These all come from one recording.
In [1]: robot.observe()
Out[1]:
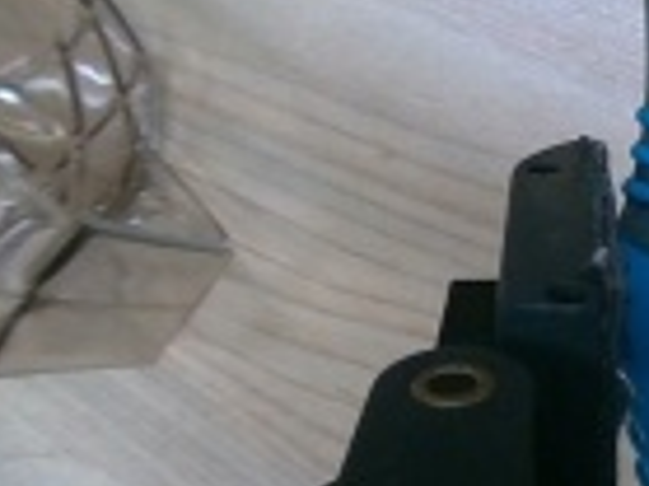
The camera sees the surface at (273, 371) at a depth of 18.5 centimeters.
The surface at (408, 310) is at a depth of 18.1 centimeters.
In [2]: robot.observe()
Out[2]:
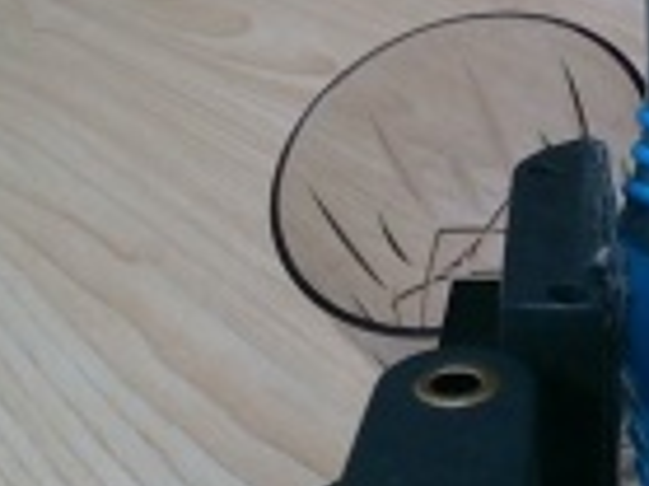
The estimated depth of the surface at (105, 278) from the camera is 35.9 centimeters.
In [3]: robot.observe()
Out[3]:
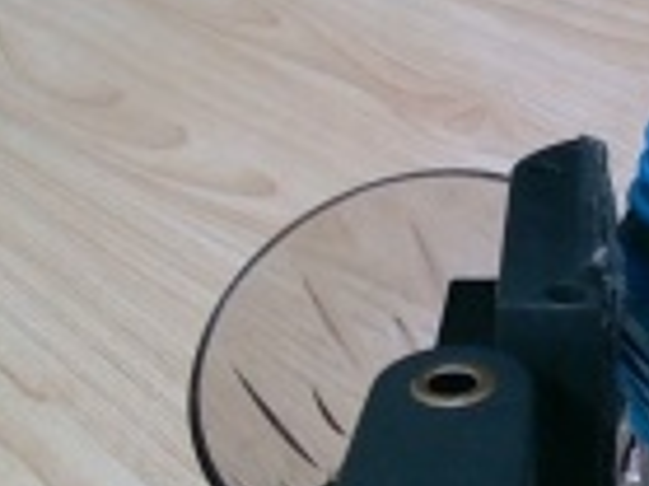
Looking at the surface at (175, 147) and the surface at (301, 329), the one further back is the surface at (175, 147).
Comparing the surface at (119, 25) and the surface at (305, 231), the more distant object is the surface at (119, 25).
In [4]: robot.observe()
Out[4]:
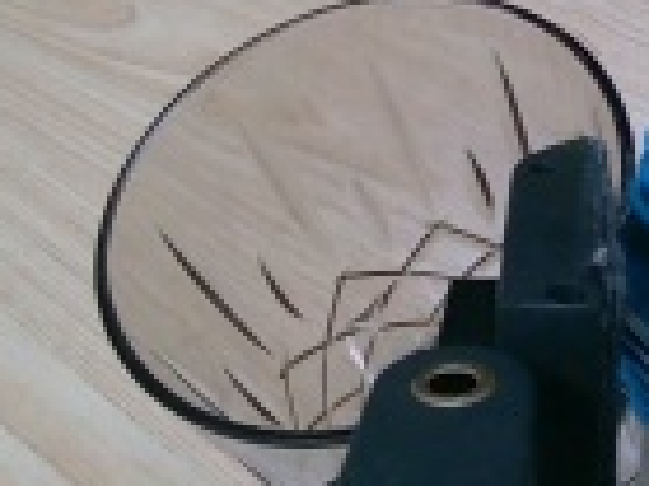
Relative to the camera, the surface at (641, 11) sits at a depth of 28.3 centimeters.
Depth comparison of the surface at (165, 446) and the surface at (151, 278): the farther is the surface at (165, 446).
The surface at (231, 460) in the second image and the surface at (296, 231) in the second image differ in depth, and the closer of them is the surface at (296, 231) in the second image.
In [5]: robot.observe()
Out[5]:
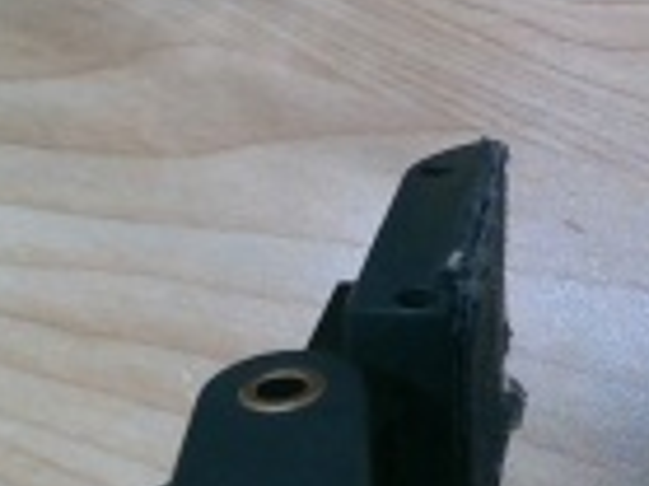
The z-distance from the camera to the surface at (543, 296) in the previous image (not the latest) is 7.7 centimeters.
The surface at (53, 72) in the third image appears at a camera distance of 44.0 centimeters.
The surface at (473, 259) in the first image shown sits 17.9 centimeters from the camera.
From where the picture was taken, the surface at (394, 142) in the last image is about 15.9 centimeters away.
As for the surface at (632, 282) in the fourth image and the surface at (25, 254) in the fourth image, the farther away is the surface at (25, 254) in the fourth image.
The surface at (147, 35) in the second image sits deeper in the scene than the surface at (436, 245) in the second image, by 16.3 centimeters.
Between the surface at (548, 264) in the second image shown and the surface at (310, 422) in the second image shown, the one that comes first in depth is the surface at (548, 264) in the second image shown.
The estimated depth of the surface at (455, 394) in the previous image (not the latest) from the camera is 7.4 centimeters.
